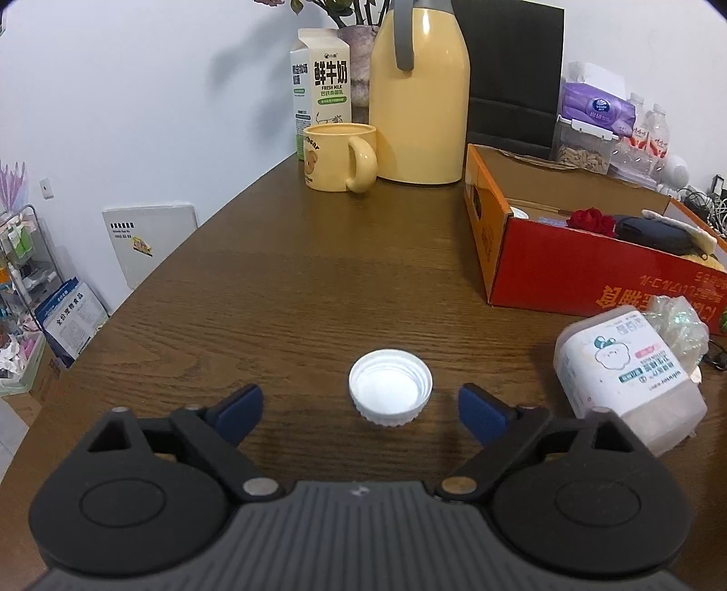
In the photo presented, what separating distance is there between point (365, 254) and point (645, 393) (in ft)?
0.772

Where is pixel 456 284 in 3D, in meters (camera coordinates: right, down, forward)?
(0.074, -0.015, 0.255)

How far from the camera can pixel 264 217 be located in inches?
13.97

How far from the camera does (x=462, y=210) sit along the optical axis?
371mm

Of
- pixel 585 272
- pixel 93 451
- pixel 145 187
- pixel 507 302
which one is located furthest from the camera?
pixel 145 187

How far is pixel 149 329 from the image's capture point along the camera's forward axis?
0.705 feet

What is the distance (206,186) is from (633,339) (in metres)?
0.893

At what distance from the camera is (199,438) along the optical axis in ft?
0.247

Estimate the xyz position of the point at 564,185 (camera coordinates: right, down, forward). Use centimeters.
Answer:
(26.1, -15.2, 36.0)

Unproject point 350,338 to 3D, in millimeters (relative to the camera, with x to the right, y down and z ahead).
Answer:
(-7, 21, 211)

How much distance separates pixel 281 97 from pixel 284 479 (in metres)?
0.713

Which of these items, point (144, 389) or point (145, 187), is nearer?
point (144, 389)

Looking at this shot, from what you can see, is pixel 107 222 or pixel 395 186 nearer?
pixel 395 186

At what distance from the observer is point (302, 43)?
395mm

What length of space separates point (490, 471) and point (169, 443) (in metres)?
0.086

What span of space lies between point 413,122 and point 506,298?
0.276 m

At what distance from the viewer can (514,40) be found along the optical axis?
0.380m

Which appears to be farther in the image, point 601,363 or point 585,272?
point 585,272

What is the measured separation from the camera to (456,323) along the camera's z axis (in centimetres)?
22.0

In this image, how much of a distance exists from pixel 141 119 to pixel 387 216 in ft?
2.618

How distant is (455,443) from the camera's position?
0.152 metres

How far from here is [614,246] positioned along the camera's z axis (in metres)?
0.177

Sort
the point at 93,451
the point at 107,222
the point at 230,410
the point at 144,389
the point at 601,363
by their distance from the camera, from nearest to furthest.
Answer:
the point at 93,451 < the point at 230,410 < the point at 601,363 < the point at 144,389 < the point at 107,222
